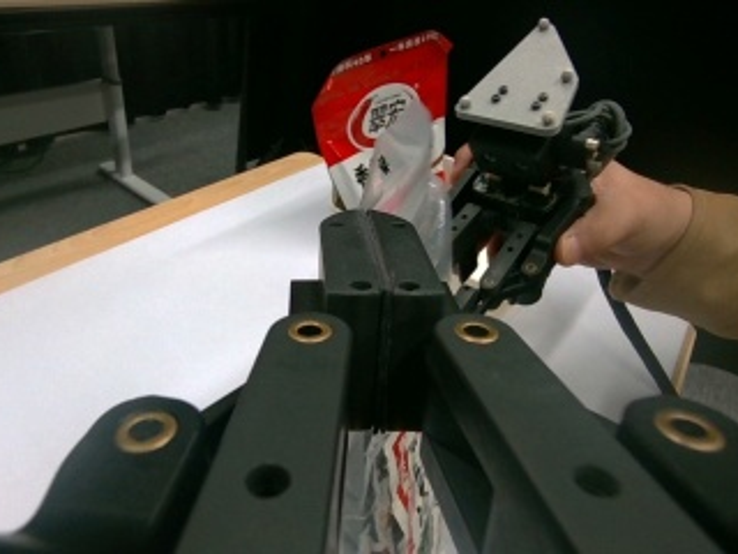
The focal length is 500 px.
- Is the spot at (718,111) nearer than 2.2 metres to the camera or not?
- yes
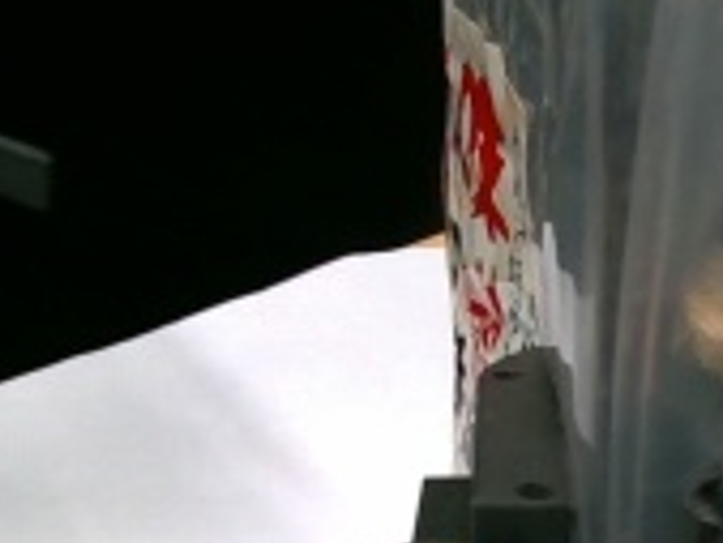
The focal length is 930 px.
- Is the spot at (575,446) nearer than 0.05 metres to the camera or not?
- no
